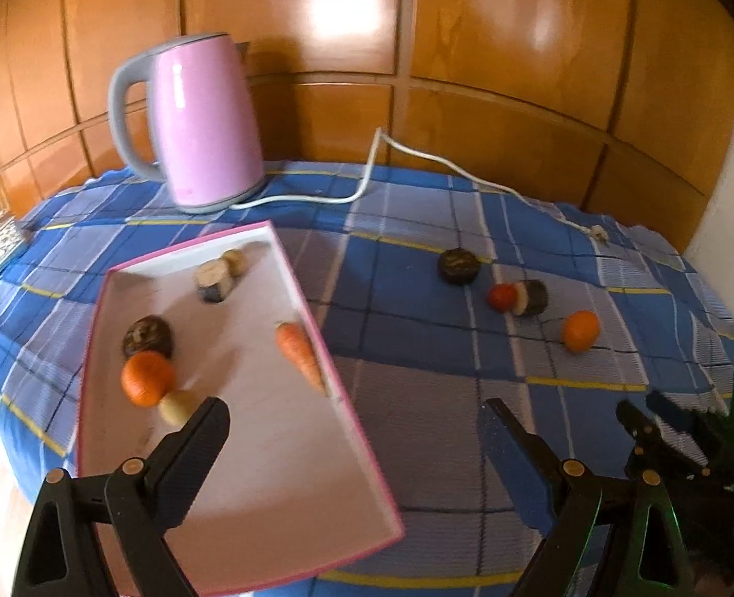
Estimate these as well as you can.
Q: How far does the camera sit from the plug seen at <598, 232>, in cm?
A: Approximately 38.7 cm.
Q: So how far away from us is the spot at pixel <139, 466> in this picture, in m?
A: Approximately 0.058 m.
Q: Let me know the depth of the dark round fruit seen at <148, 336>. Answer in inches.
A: Approximately 7.7 in.
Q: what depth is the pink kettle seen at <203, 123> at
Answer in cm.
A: Approximately 29.5 cm.
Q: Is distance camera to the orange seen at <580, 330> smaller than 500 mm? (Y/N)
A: Y.
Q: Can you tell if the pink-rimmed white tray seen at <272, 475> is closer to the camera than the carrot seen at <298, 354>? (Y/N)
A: Y.
